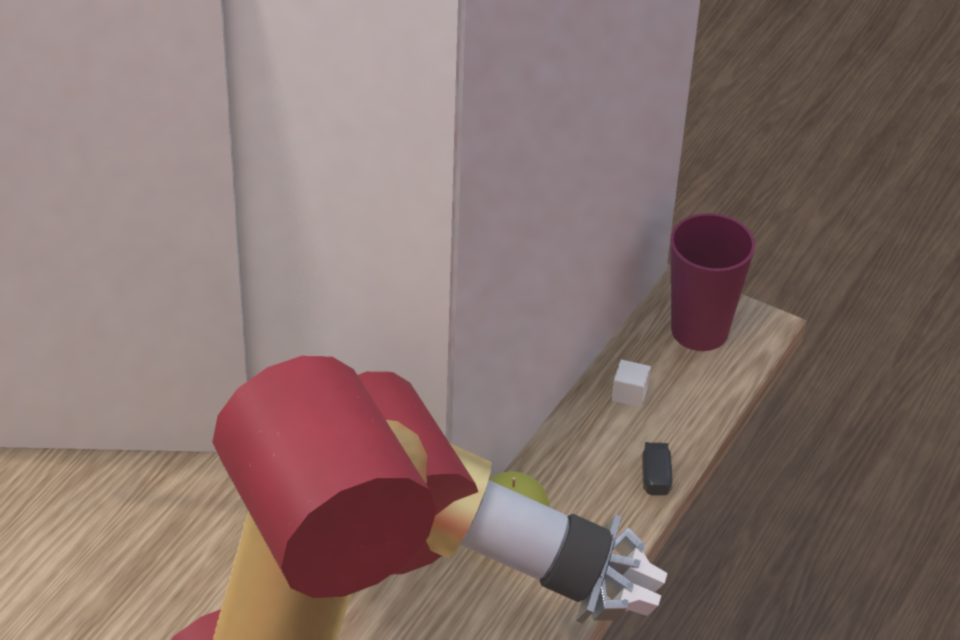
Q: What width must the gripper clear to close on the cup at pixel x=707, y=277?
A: 0.2 ft
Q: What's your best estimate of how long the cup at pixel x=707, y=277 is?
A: 0.4 ft
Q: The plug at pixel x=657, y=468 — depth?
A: 6.1 ft
